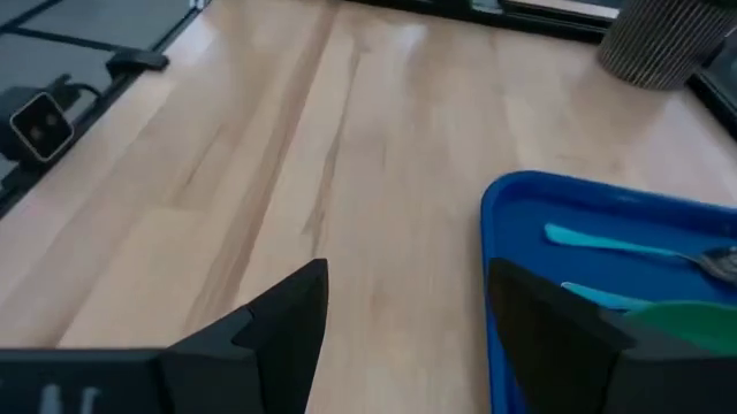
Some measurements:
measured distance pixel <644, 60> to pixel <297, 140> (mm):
472
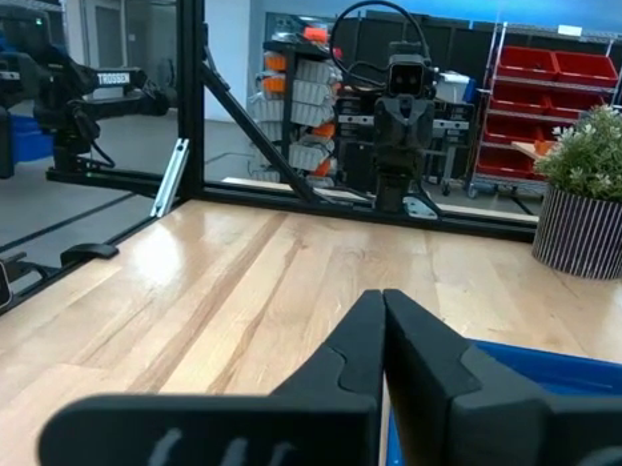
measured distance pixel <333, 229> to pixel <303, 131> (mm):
2140
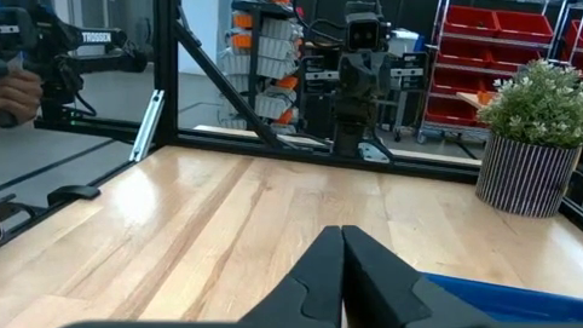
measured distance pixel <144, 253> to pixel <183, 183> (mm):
192
